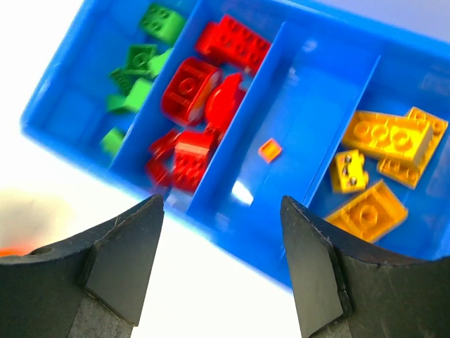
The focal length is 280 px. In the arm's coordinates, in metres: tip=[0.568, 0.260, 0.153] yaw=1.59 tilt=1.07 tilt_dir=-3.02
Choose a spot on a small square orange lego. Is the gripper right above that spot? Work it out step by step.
Small square orange lego: at (271, 149)
Where the gripper would land: (250, 209)
Offset right in the picture ≈ 0.022 m
Offset up in the picture ≈ 0.059 m
Picture right, in the arm's axes = (cos(yaw), sin(yaw)) = (cos(1.59), sin(1.59)) = (-0.019, 1.000)
Picture up, in the arm's axes = (-sin(yaw), cos(yaw)) = (-1.000, -0.019)
Move = offset right * picture right + offset up * picture up = 0.022 * (-0.019, 1.000) + 0.059 * (-1.000, -0.019) = (-0.059, 0.021) m
New position = tip + move = (0.568, 0.260) + (-0.059, 0.021) = (0.509, 0.281) m
Distance to move = sqrt((-0.059)^2 + 0.021^2) = 0.063 m
Lined up (within 0.02 m)? 0.063 >= 0.02, so no
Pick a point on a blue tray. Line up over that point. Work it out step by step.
Blue tray: at (333, 63)
Where the gripper would land: (250, 209)
Offset right in the picture ≈ 0.083 m
Offset up in the picture ≈ 0.132 m
Picture right, in the arm's axes = (cos(yaw), sin(yaw)) = (cos(1.59), sin(1.59)) = (-0.019, 1.000)
Picture up, in the arm's axes = (-sin(yaw), cos(yaw)) = (-1.000, -0.019)
Move = offset right * picture right + offset up * picture up = 0.083 * (-0.019, 1.000) + 0.132 * (-1.000, -0.019) = (-0.134, 0.080) m
New position = tip + move = (0.568, 0.260) + (-0.134, 0.080) = (0.434, 0.340) m
Distance to move = sqrt((-0.134)^2 + 0.080^2) = 0.156 m
Lined up already (within 0.02 m)? 0.156 >= 0.02, so no
